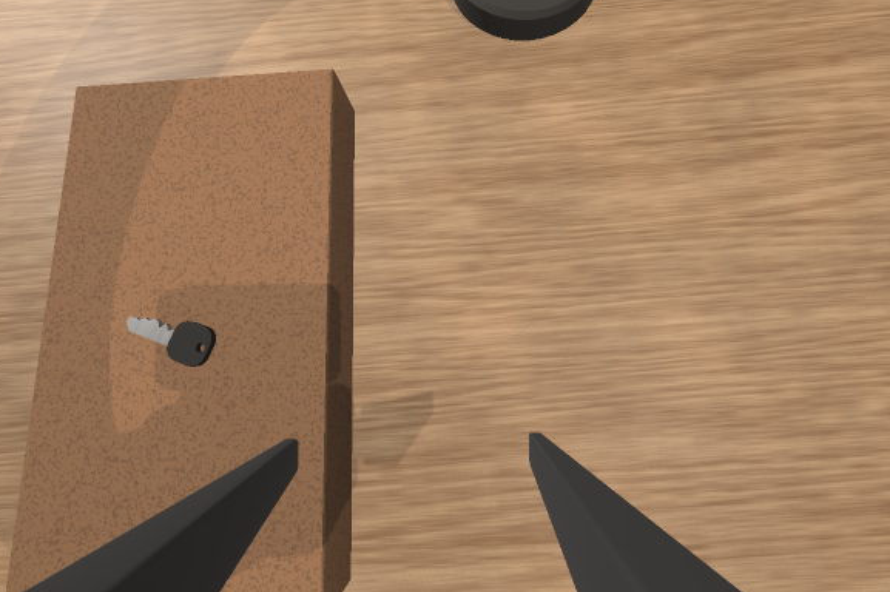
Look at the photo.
tool-frame planar gripper move to the key seen at (178,338)	10.9 cm to the left, 2.1 cm up
approach-axis distance from the gripper tips to the key seen at (178,338)	7.9 cm
remaining gripper advance to the box seen at (230,259)	8.9 cm
gripper-closest of the spot at pixel (866,269) and the spot at pixel (88,255)	the spot at pixel (88,255)
the box seen at (230,259) lateral offset from the jaws	9.1 cm to the left
